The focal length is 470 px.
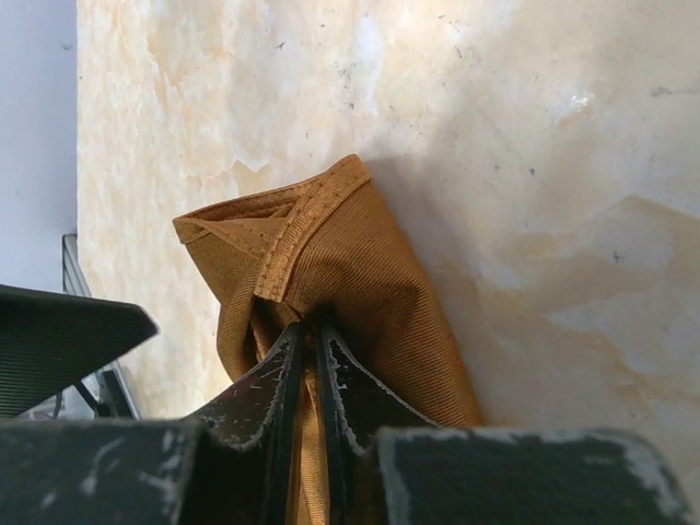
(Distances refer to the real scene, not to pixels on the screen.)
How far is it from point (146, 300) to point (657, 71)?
1.012 feet

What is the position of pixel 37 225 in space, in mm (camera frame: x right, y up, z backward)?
(-345, 41, -501)

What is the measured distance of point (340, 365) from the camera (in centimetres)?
10.4

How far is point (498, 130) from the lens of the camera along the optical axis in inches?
4.07

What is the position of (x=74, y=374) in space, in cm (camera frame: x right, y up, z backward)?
(-8.8, -3.6, -14.5)

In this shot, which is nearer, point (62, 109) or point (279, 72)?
point (279, 72)

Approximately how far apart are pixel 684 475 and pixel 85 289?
1.682 ft

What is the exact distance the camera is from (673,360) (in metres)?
0.083

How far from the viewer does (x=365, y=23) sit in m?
0.129

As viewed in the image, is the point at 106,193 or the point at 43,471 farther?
the point at 106,193

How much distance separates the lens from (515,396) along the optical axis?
0.107 meters

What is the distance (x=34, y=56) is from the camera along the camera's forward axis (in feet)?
1.352

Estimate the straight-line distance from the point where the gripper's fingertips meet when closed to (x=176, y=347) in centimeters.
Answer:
16.3

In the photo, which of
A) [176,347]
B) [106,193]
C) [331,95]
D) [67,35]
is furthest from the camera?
[67,35]

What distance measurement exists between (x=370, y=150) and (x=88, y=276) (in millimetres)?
426

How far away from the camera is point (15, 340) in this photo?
5.30 inches

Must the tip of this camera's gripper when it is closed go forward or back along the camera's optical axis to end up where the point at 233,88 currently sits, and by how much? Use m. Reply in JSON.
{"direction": "forward", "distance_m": 0.042}

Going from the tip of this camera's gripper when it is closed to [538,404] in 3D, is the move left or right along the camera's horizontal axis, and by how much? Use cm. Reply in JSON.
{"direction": "right", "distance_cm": 5.3}

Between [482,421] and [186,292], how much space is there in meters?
0.188

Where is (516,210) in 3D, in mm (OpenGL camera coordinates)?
(35, 11, -102)

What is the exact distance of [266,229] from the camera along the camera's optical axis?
13.6cm

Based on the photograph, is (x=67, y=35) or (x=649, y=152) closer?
(x=649, y=152)

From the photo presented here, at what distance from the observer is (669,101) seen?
80 mm

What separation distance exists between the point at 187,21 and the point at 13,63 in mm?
302

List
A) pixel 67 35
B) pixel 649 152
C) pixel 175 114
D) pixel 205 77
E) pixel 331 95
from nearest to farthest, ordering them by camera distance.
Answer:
pixel 649 152
pixel 331 95
pixel 205 77
pixel 175 114
pixel 67 35

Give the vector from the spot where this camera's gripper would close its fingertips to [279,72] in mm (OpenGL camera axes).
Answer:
(-12, 88, -15)
